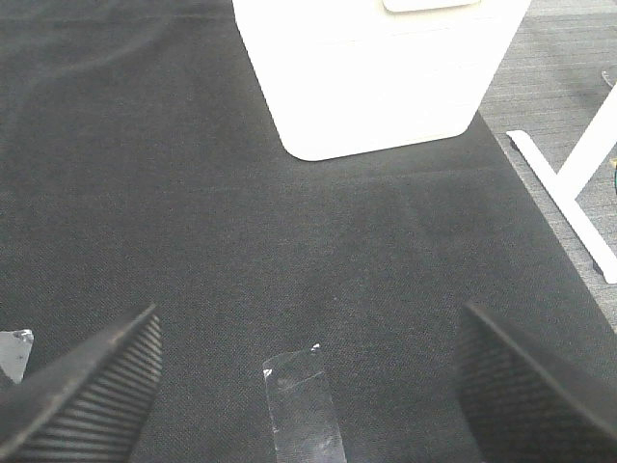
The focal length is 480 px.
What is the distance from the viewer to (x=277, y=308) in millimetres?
392

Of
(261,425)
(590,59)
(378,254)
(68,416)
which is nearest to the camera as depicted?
(68,416)

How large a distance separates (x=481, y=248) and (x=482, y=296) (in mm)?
51

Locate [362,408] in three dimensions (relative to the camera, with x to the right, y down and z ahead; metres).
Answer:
(0.039, 0.138, 0.346)

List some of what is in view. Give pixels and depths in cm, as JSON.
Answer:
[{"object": "white bin", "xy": [376, 78], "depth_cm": 41.8}]

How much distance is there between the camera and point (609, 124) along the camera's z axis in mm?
1102

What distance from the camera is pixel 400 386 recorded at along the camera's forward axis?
14.06 inches

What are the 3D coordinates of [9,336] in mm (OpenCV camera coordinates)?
(-225, 91, 365)

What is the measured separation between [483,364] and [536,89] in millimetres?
1856

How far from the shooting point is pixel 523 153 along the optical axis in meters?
1.47

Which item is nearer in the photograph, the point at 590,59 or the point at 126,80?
the point at 126,80

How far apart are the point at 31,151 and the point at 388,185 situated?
1.172ft

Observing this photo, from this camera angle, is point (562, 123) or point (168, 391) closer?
point (168, 391)

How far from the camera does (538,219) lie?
0.46 m

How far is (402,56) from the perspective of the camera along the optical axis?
403 mm

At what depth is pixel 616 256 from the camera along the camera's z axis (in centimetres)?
126.8

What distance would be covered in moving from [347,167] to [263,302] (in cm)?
17.5

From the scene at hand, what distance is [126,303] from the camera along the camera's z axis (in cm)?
38.7
